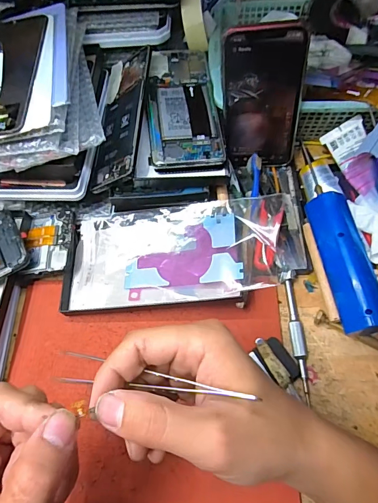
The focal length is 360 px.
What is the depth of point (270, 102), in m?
0.349
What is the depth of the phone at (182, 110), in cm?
38.2
